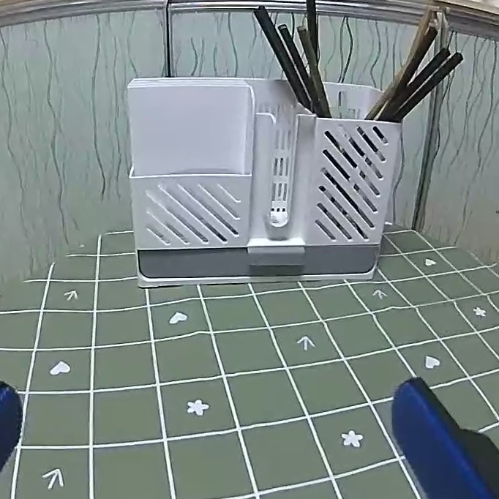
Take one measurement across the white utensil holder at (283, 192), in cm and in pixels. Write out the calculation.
True size ≈ 19.3 cm
Edges: (263, 80), (267, 278)
Size in pixels = √((267 - 263)² + (278 - 80)²) = 198 px
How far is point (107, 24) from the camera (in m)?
0.66
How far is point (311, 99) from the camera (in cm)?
34.0
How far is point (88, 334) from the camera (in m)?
0.36
